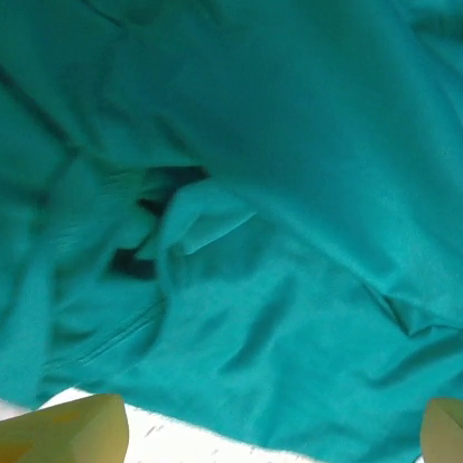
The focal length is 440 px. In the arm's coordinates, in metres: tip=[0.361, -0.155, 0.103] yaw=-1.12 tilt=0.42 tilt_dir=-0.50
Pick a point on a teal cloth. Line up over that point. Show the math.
Teal cloth: pixel (279, 216)
Going straight down, the gripper lands at: (202, 300)
Error right in the picture: about 0.025 m
Error up in the picture: about 0.033 m
Picture right, in the arm's axes = (cos(yaw), sin(yaw)) = (cos(-1.12), sin(-1.12)) = (0.436, -0.900)
Picture up, in the arm's axes = (-sin(yaw), cos(yaw)) = (0.900, 0.436)
Move = error right * picture right + error up * picture up = 0.025 * (0.436, -0.900) + 0.033 * (0.900, 0.436) = (0.041, -0.008) m
Target = tip + move = (0.361, -0.155) + (0.041, -0.008) = (0.402, -0.163) m
Distance to move = sqrt(0.041^2 + (-0.008)^2) = 0.042 m
Lined up before the move (within 0.02 m)? 0.042 >= 0.02, so no
